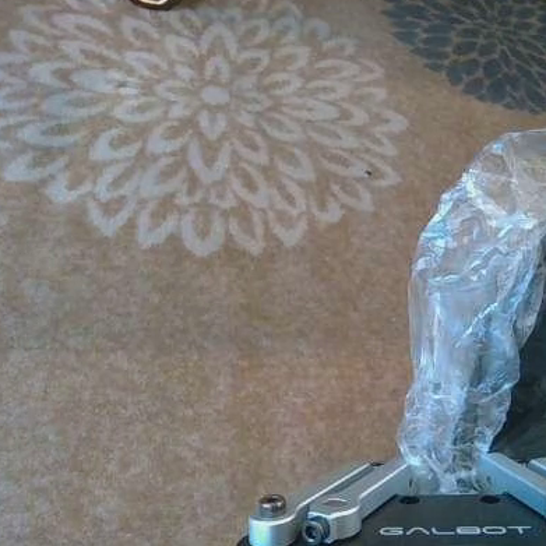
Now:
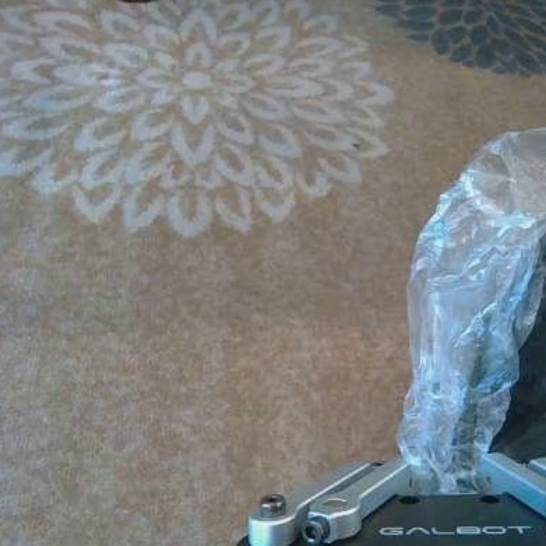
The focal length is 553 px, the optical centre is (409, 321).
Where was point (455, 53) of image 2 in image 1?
[468, 85]
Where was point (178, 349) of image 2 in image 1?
[186, 371]
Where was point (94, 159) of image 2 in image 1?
[109, 170]
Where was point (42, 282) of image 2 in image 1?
[52, 295]
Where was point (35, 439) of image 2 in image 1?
[40, 456]
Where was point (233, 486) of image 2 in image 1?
[236, 513]
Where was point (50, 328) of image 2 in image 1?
[59, 343]
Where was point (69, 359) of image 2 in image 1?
[77, 376]
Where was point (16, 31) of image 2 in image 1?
[35, 31]
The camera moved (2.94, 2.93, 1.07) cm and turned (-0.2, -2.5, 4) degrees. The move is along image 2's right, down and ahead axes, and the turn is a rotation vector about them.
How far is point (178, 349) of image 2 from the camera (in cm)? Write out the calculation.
In image 1: (186, 371)
Lens distortion: small
Without the rotation = (186, 371) rotated by (0.2, 2.5, -4) degrees = (218, 383)
Shift in x = 218 - 178 = 40 px
Pixels from centre = 218 - 409 = -191 px
Depth = (focal length · move right - pixels from centre · move ahead) / shift = (553 · 2.94 - (-191) · 1.07) / 40 = (1625.82 - (-204.37)) / 40 = 1830.19 / 40 = 45.8 cm
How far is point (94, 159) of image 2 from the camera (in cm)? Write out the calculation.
In image 1: (109, 170)
Lens distortion: small
Without the rotation = (109, 170) rotated by (0.2, 2.5, -4) degrees = (130, 191)
Shift in x = 130 - 94 = 36 px
Pixels from centre = 130 - 409 = -279 px
Depth = (focal length · move right - pixels from centre · move ahead) / shift = (553 · 2.94 - (-279) · 1.07) / 36 = (1625.82 - (-298.53)) / 36 = 1924.35 / 36 = 53.5 cm
